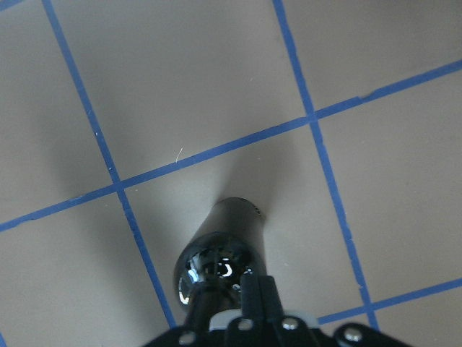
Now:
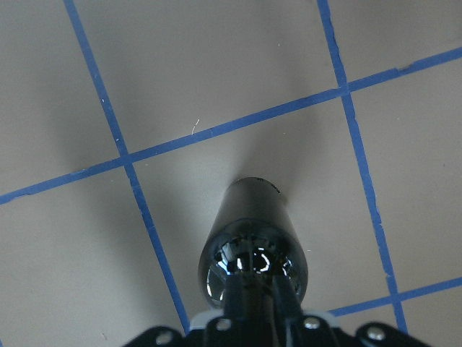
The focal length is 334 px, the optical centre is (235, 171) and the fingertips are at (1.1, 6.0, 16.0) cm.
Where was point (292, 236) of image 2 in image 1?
[255, 249]
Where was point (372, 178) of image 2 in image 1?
[341, 197]
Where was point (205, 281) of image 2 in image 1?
[177, 288]
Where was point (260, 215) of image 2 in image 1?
[231, 229]
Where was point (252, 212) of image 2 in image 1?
[224, 227]
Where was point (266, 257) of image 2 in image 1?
[229, 266]
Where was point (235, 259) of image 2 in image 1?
[203, 268]
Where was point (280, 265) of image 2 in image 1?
[241, 273]
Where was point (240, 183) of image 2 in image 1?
[222, 203]
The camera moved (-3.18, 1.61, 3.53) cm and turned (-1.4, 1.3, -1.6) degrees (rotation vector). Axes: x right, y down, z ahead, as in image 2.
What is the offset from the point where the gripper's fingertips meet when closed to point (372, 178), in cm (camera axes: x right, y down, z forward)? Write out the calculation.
Same point in image 1: (341, 197)
Lens distortion: small
Corrected for the turn = (341, 197) rotated by (1.4, -1.3, 1.6) degrees = (332, 191)
Disparity in x = 332 - 372 = -40 px
Pixels from centre = 332 - 235 = 97 px
Depth = (focal length * move right - pixels from centre * move ahead) / disparity = (334 * (-3.18) - 97 * 3.53) / (-40) = (-1062.12 - 342.41) / (-40) = -1404.53 / (-40) = 35.1 cm
Right of the camera = (x - centre x) * depth / focal length = (372 - 235) * 35.1 / 334 = 14.4 cm
Down from the camera = (y - centre y) * depth / focal length = (178 - 171) * 35.1 / 334 = 0.7 cm
Offset = (right, down, depth) - fingertips = (14.4, 0.7, 35.1) - (1.1, 6.0, 16.0) = (13.3, -5.3, 19.1) cm
Between the fingers? no
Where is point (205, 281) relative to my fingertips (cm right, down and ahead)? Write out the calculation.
Same point in image 1: (177, 288)
Lens distortion: small
Corrected for the turn = (177, 288) rotated by (1.4, -1.3, 1.6) degrees = (167, 278)
Disparity in x = 167 - 205 = -38 px
Pixels from centre = 167 - 235 = -68 px
Depth = (focal length * move right - pixels from centre * move ahead) / disparity = (334 * (-3.18) - (-68) * 3.53) / (-38) = (-1062.12 - (-240.04)) / (-38) = -822.08 / (-38) = 21.6 cm
Right of the camera = (x - centre x) * depth / focal length = (205 - 235) * 21.6 / 334 = -1.9 cm
Down from the camera = (y - centre y) * depth / focal length = (281 - 171) * 21.6 / 334 = 7.1 cm
Offset = (right, down, depth) - fingertips = (-1.9, 7.1, 21.6) - (1.1, 6.0, 16.0) = (-3.0, 1.1, 5.6) cm
Between the fingers? no
